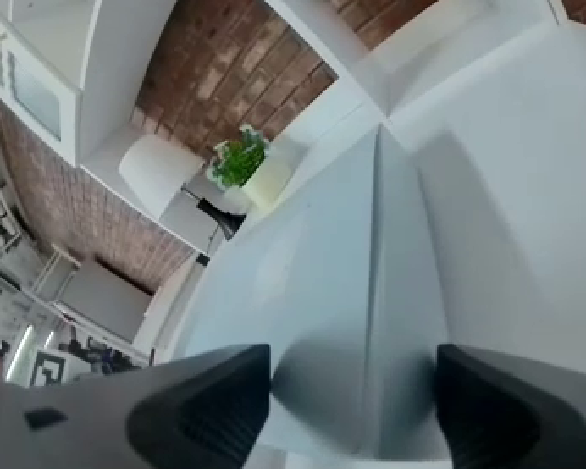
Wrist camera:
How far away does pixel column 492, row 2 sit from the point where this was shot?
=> 26.1 centimetres
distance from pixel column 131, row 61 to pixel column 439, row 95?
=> 71.8 centimetres
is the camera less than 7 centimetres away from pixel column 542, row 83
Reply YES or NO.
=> NO
